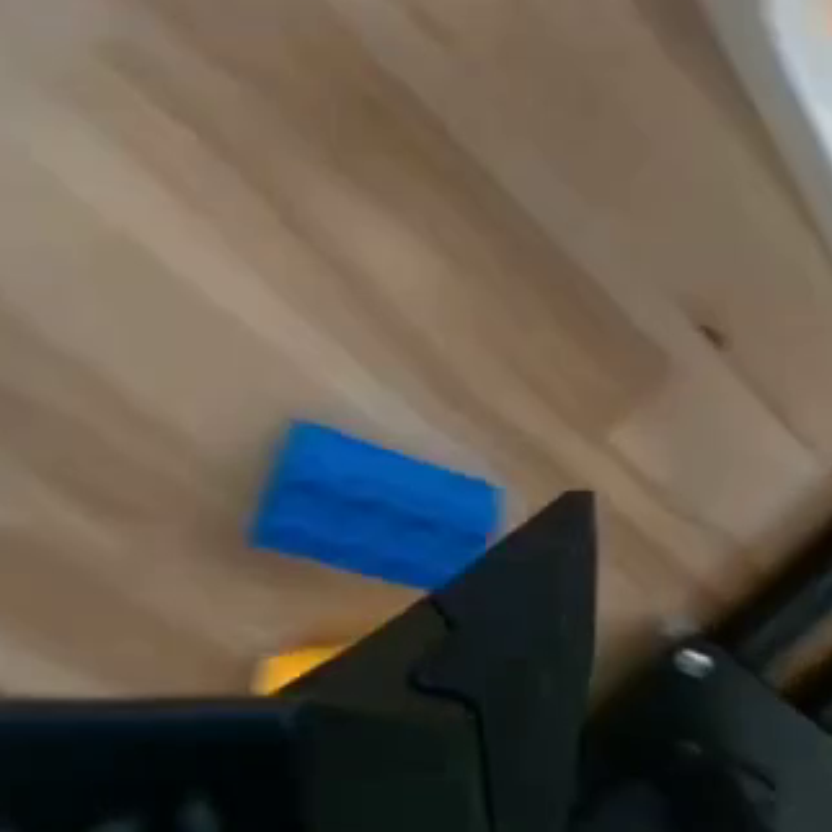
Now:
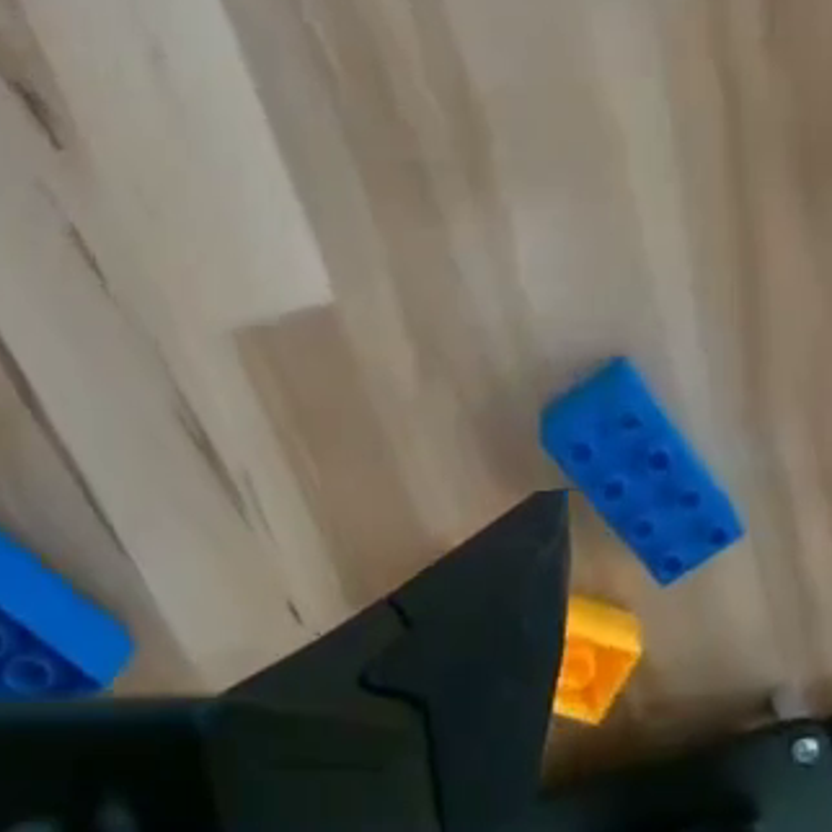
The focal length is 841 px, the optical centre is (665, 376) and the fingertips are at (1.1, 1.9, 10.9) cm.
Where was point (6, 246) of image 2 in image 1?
out of view
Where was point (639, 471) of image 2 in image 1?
[362, 519]
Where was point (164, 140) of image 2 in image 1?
out of view
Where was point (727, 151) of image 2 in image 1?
[251, 187]
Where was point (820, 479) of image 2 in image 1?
[565, 422]
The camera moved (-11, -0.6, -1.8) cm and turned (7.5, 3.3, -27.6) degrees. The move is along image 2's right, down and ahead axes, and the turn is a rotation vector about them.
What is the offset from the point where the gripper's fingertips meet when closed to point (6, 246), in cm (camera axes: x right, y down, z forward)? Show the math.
Match in image 1: out of view, so can't triangulate
Depth ≈ 21.8 cm
Right of the camera ≈ -17.3 cm
Down from the camera ≈ -3.4 cm
From the fingertips = (right, down, depth) − fingertips = (-17.3, -3.4, 21.8) − (1.1, 1.9, 10.9) = (-18.4, -5.3, 10.9) cm
Would the fingertips close on that exact spot? no
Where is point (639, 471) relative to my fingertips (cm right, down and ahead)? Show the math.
Match in image 1: (362, 519)
Lens distortion: small
Without the rotation = (362, 519) rotated by (-7.5, -3.3, 27.6) degrees = (241, 458)
Shift in x = 241 − 639 = -398 px
Pixels from centre = 241 − 665 = -424 px
Depth = (focal length × move right − pixels from centre × move ahead) ÷ shift = (841 × (-11) − (-424) × (-1.8)) ÷ (-398) = (-9251 − 763.2) ÷ (-398) = -10014.2 ÷ (-398) = 25.2 cm
Right of the camera = (x − centre x) × depth ÷ focal length = (639 − 665) × 25.2 ÷ 841 = -0.8 cm
Down from the camera = (y − centre y) × depth ÷ focal length = (471 − 376) × 25.2 ÷ 841 = 2.8 cm
From the fingertips = (right, down, depth) − fingertips = (-0.8, 2.8, 25.2) − (1.1, 1.9, 10.9) = (-1.9, 0.9, 14.3) cm
Would the fingertips close on that exact spot? no
